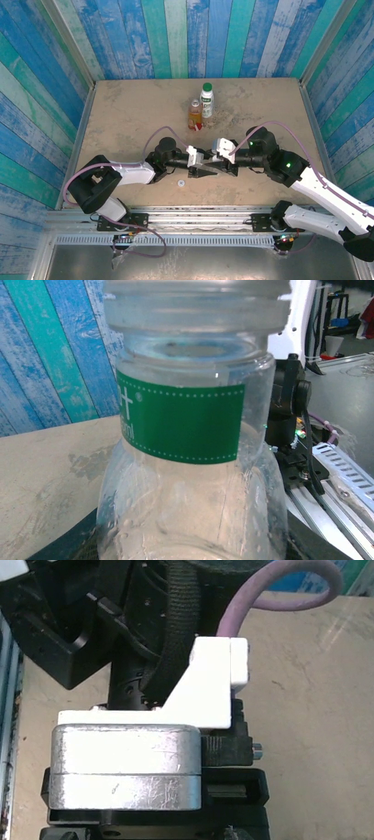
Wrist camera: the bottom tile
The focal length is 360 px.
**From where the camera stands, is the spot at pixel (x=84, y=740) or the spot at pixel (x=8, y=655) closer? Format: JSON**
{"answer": "spot at pixel (x=84, y=740)"}

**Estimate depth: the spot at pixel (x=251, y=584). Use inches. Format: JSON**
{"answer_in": 5.1}

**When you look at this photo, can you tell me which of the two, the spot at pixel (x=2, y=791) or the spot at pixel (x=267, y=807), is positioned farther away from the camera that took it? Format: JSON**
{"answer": "spot at pixel (x=267, y=807)"}

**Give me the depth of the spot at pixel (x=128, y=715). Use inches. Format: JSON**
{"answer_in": 4.1}

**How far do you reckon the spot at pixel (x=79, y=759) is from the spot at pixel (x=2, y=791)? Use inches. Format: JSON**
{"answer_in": 12.8}

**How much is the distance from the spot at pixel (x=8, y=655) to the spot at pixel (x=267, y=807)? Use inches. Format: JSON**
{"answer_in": 15.5}

